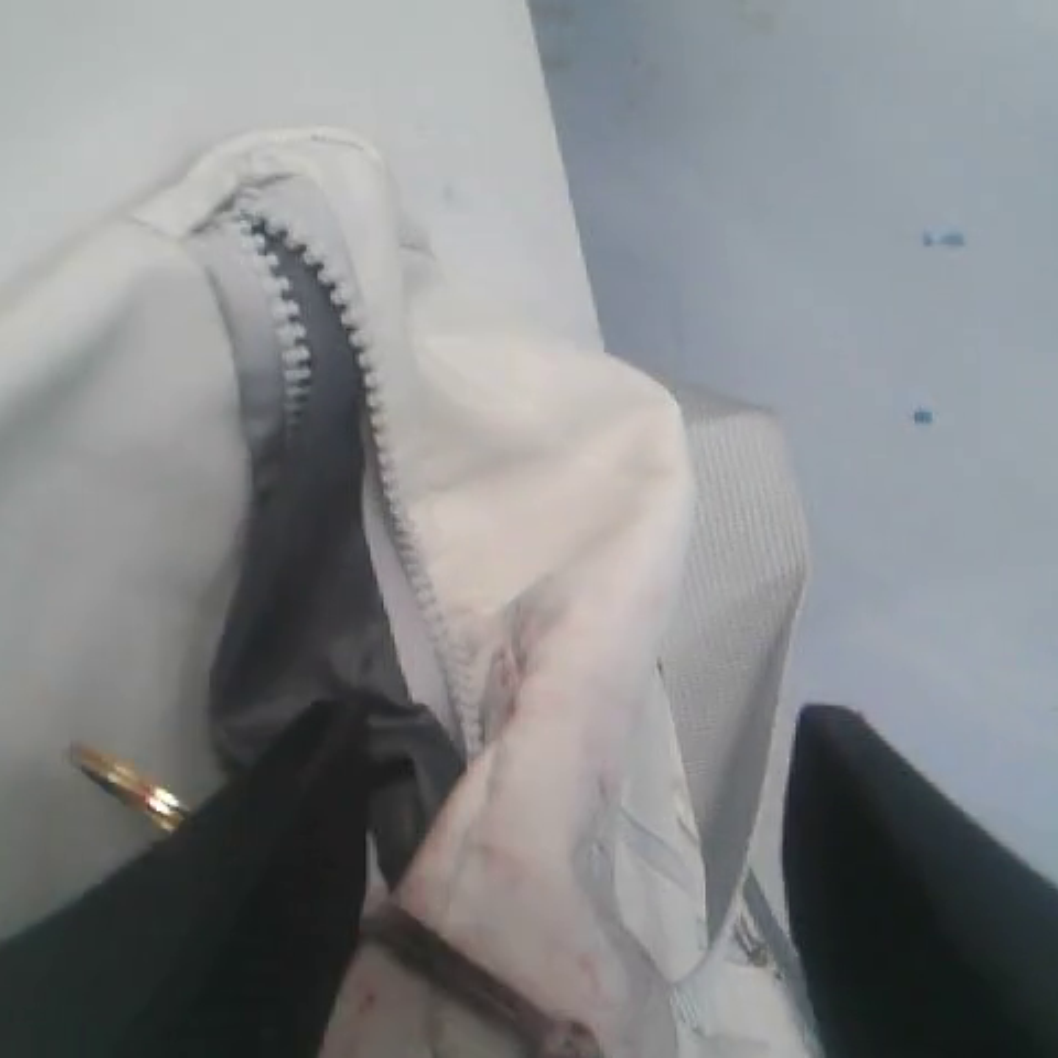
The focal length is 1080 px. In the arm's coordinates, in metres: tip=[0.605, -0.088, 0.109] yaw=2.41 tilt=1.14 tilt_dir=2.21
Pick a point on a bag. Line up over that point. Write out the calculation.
Bag: at (556, 508)
Spot straight below the gripper: (93, 599)
Error right in the image ≈ 0.066 m
Error up in the image ≈ -0.013 m (as if seen from straight overhead; perspective puts the point's pixel above the landing spot)
Image right, in the arm's axes = (cos(yaw), sin(yaw)) = (cos(2.41), sin(2.41)) = (-0.744, 0.668)
Image up, in the arm's axes = (-sin(yaw), cos(yaw)) = (-0.668, -0.744)
Move = error right * image right + error up * image up = 0.066 * (-0.744, 0.668) + (-0.013) * (-0.668, -0.744) = (-0.040, 0.054) m
Target = tip + move = (0.605, -0.088) + (-0.040, 0.054) = (0.565, -0.034) m
Length of the move = sqrt((-0.040)^2 + 0.054^2) = 0.067 m
Lined up already (within 0.02 m)? 0.067 >= 0.02, so no
